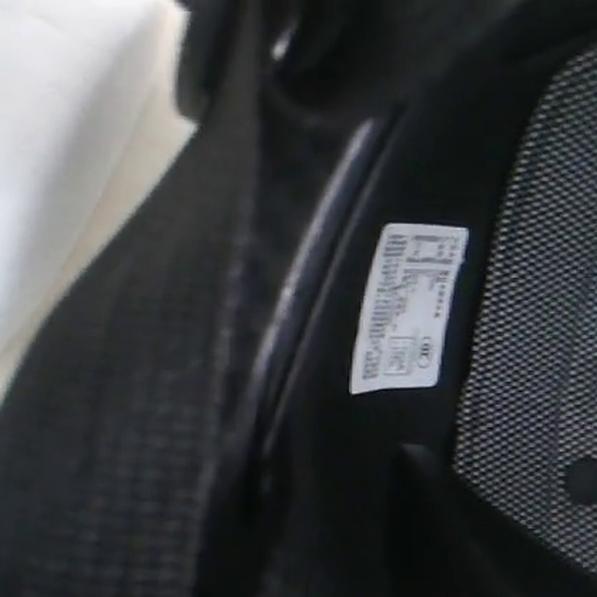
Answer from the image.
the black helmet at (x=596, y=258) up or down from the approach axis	Up.
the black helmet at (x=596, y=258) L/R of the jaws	Right.
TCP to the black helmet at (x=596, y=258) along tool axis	0.066 m.
